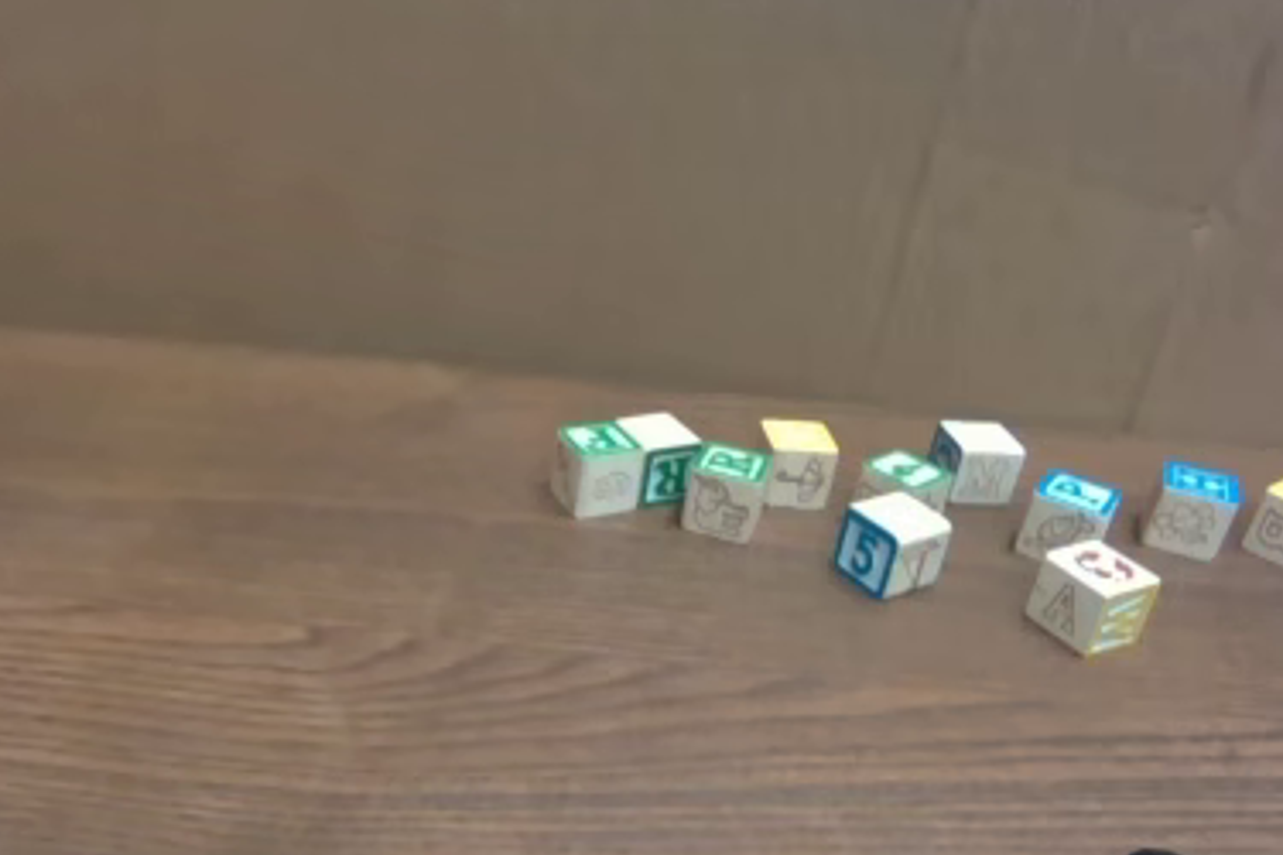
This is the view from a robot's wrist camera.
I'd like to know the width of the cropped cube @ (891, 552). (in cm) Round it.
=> 4 centimetres
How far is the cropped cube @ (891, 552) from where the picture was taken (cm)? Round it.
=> 44 centimetres
